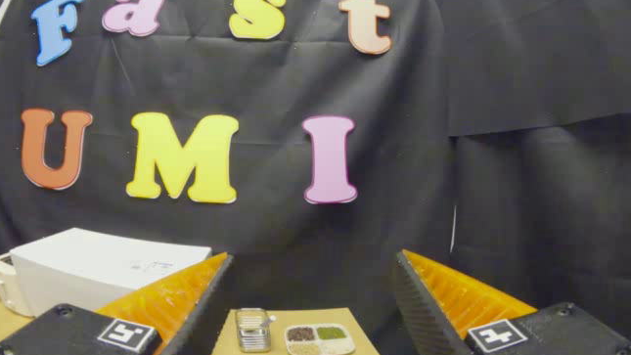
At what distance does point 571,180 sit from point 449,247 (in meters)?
0.542

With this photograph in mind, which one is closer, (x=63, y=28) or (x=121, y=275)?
(x=121, y=275)

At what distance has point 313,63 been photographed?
3.178 ft

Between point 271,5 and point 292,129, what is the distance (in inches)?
20.47

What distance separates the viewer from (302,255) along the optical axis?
998 mm

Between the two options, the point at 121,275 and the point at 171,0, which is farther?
the point at 171,0

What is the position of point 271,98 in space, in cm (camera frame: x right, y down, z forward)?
(-14.1, -28.5, 96.4)

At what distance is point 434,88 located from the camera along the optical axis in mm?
1019

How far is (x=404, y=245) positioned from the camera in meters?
1.026

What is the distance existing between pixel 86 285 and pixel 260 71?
857 millimetres

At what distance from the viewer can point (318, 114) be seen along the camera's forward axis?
3.248ft

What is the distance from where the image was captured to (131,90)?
0.872 meters

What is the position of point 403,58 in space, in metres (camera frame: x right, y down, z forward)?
(0.314, -0.464, 0.991)

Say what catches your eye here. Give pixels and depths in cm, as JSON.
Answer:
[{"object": "divided dish", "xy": [317, 340], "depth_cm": 69.7}, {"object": "metal box", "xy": [253, 330], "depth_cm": 69.2}, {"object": "microwave", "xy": [97, 269], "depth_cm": 51.1}]

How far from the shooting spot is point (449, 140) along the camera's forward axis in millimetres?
1023

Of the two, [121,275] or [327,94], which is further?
[327,94]

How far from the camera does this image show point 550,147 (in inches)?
24.95

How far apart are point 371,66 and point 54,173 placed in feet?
3.931
